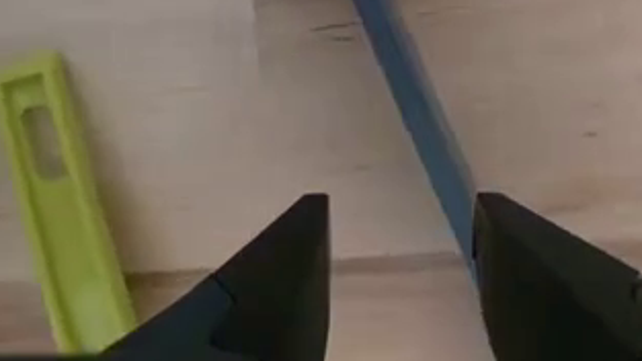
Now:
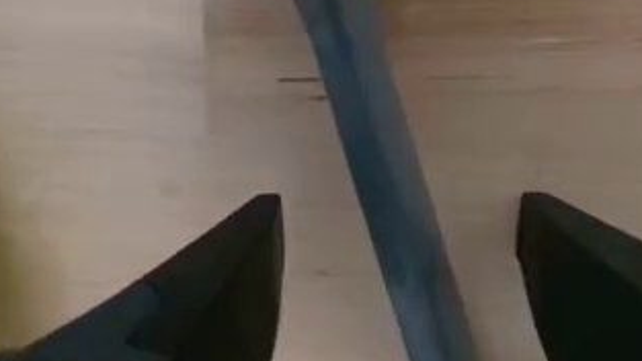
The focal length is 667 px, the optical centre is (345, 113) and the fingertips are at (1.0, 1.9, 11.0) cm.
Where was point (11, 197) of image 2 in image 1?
[117, 152]
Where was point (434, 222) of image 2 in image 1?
[445, 124]
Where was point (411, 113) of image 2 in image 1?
[417, 38]
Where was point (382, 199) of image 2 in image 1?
[411, 103]
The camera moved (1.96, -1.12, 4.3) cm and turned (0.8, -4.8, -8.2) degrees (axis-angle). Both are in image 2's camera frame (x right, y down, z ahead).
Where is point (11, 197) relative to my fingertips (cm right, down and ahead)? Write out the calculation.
Match in image 1: (117, 152)
Lens distortion: small
Without the rotation = (117, 152) rotated by (-0.8, 4.8, 8.2) degrees = (174, 132)
Shift in x = 174 - 11 = 163 px
Pixels from centre = 174 - 345 = -171 px
Depth = (focal length * move right - pixels from centre * move ahead) / shift = (667 * 1.96 - (-171) * 4.3) / 163 = (1307.32 - (-735.3)) / 163 = 2042.62 / 163 = 12.5 cm
Right of the camera = (x - centre x) * depth / focal length = (11 - 345) * 12.5 / 667 = -6.3 cm
Down from the camera = (y - centre y) * depth / focal length = (197 - 113) * 12.5 / 667 = 1.6 cm
Offset = (right, down, depth) - fingertips = (-6.3, 1.6, 12.5) - (1.0, 1.9, 11.0) = (-7.3, -0.3, 1.5) cm
Is that point where the fingertips would close? no
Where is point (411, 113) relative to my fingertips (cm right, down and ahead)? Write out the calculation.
Match in image 1: (417, 38)
Lens distortion: small
Without the rotation = (417, 38) rotated by (-0.8, 4.8, 8.2) degrees = (483, 62)
Shift in x = 483 - 411 = 72 px
Pixels from centre = 483 - 345 = 138 px
Depth = (focal length * move right - pixels from centre * move ahead) / shift = (667 * 1.96 - 138 * 4.3) / 72 = (1307.32 - 593.4) / 72 = 713.92 / 72 = 9.9 cm
Right of the camera = (x - centre x) * depth / focal length = (411 - 345) * 9.9 / 667 = 1.0 cm
Down from the camera = (y - centre y) * depth / focal length = (113 - 113) * 9.9 / 667 = 0.0 cm
Offset = (right, down, depth) - fingertips = (1.0, 0.0, 9.9) - (1.0, 1.9, 11.0) = (0.0, -1.9, -1.1) cm
Is that point where the fingertips would close? no
